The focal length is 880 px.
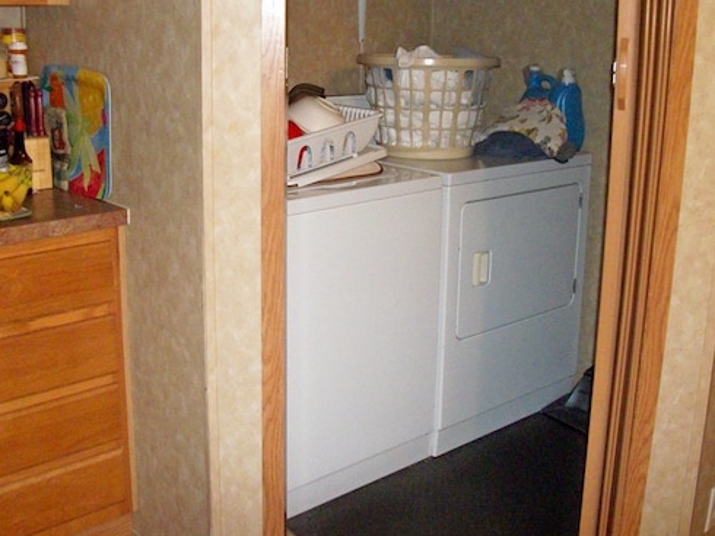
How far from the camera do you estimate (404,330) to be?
8.52 feet

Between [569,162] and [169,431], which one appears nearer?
[169,431]

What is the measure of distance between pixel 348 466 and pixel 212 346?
0.84m

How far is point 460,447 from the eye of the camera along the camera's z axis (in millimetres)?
2902

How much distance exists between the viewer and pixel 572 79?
9.71ft

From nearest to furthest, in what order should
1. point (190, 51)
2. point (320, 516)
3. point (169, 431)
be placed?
point (190, 51) < point (169, 431) < point (320, 516)

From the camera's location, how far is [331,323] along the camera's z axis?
7.87 ft

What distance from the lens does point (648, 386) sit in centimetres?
197

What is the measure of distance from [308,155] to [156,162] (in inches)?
21.7

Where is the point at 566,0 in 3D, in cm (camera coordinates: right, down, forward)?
(71, -90, 298)

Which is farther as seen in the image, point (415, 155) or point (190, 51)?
point (415, 155)

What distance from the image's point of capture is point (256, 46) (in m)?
1.75

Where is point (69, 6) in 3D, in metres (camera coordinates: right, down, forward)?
(-0.71, -0.64, 2.15)

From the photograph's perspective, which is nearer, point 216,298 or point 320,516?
point 216,298

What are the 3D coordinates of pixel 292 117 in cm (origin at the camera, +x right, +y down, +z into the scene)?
(-18, -42, 245)

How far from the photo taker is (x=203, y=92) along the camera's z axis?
1753 mm

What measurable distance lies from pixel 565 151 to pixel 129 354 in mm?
1498

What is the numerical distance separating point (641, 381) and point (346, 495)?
1010 mm

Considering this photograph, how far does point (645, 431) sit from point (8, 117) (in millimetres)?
1779

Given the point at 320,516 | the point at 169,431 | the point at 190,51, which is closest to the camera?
the point at 190,51

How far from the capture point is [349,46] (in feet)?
9.98

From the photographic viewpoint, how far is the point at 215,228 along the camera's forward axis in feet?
6.03

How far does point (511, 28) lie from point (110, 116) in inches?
64.3
